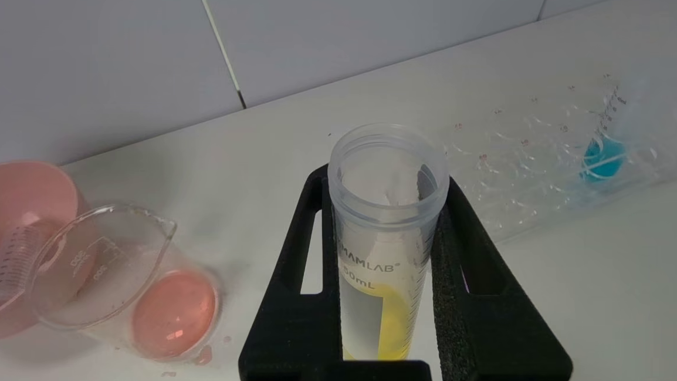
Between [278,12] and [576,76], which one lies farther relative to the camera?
[576,76]

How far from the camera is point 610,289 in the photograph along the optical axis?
30.0 centimetres

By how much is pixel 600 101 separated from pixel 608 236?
17.3 cm

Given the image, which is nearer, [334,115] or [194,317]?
[194,317]

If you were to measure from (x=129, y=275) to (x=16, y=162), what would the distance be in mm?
132

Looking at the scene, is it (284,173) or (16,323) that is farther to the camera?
(284,173)

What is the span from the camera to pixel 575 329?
0.285m

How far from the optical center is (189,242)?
1.167ft

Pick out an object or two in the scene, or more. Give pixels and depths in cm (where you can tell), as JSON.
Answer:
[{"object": "clear tube rack", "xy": [538, 165]}, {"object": "blue-tipped tube", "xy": [602, 155], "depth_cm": 31.2}, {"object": "pink bowl", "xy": [15, 199], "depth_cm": 34.2}, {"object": "beaker", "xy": [120, 276]}, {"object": "clear graduated tube", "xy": [6, 270]}]

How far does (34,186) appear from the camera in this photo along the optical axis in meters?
0.339

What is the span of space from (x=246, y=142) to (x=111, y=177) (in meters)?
0.147

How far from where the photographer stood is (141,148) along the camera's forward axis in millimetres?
427

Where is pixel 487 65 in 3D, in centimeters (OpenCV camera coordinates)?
(18.3, -15.3, 45.7)

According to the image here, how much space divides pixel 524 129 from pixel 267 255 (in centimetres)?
29.3

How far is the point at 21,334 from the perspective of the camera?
0.324 m

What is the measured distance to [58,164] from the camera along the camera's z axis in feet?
1.385

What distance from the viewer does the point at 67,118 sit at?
384 mm

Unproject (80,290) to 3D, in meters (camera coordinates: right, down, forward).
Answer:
(-0.218, 0.084, 0.320)
